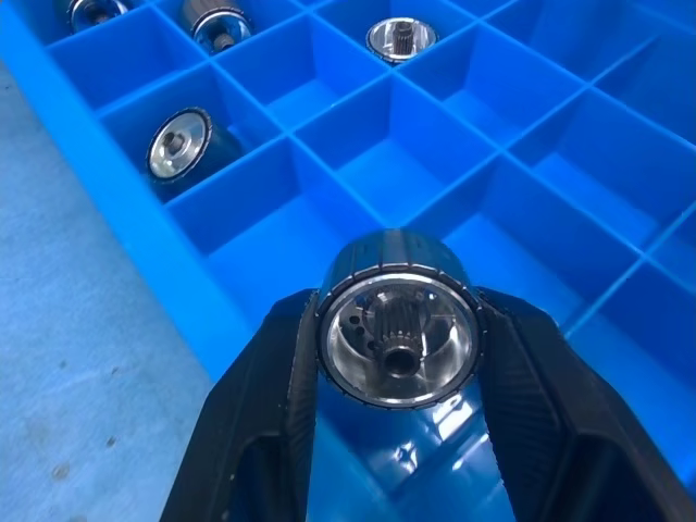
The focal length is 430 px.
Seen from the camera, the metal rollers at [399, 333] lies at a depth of 3.3 in.
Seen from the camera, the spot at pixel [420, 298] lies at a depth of 3.4 in.
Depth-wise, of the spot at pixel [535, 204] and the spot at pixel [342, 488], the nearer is the spot at pixel [342, 488].
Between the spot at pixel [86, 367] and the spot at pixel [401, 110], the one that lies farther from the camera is the spot at pixel [401, 110].
